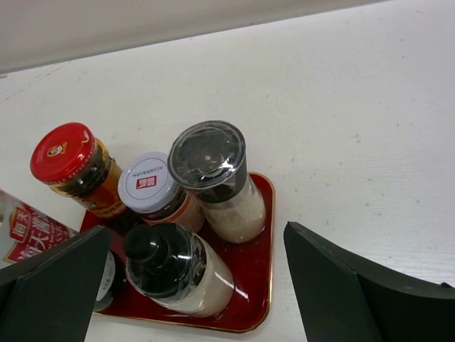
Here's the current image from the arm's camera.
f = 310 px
<question>Is the gripper pointing at the short bottle at <174, 267> tightly enough, meaning within 4.8 cm? Return a boolean.</question>
<answer>false</answer>
<question>How big is the gap between the gripper tips and the tray at <248, 260>? Measure in cm. Tell me briefly.</question>
<answer>That's about 18.4 cm.</answer>
<question>By how much should the gripper move forward to bring its tips level with the short bottle at <174, 267>? Measure in cm. Tell me briefly.</question>
<answer>1.7 cm.</answer>
